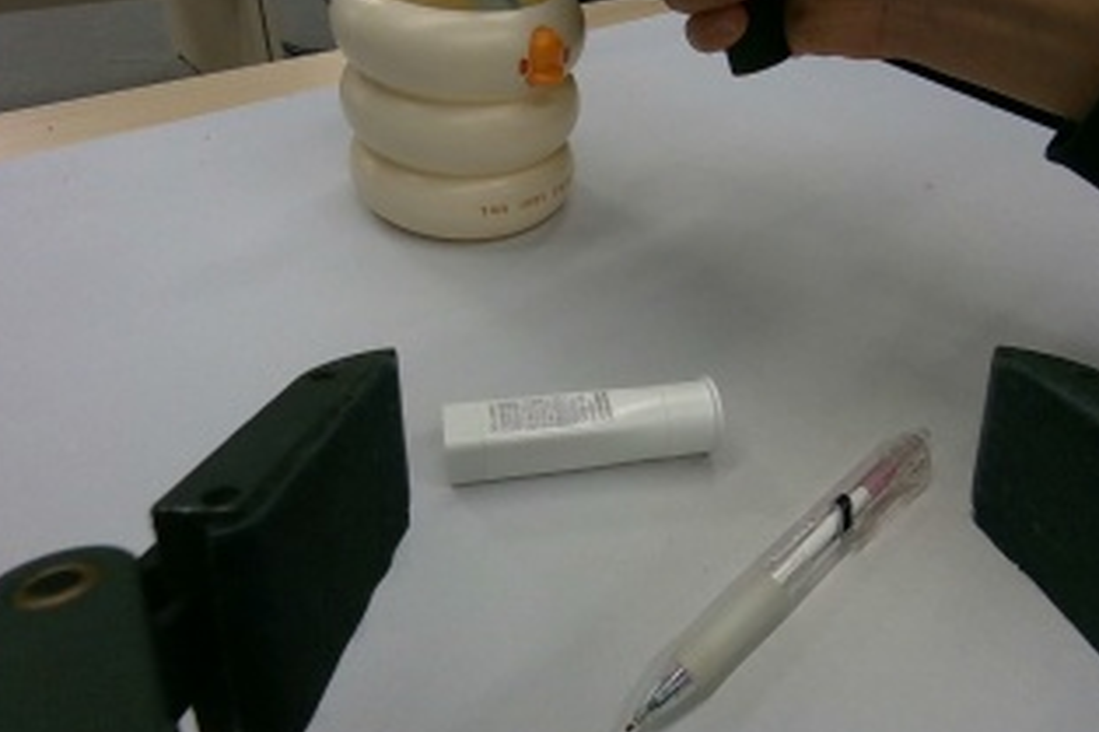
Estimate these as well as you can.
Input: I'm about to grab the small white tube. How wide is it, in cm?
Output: 2.3 cm.
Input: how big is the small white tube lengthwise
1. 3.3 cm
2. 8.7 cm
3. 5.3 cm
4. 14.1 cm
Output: 2.
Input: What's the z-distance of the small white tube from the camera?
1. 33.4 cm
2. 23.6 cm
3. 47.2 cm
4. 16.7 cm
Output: 2.
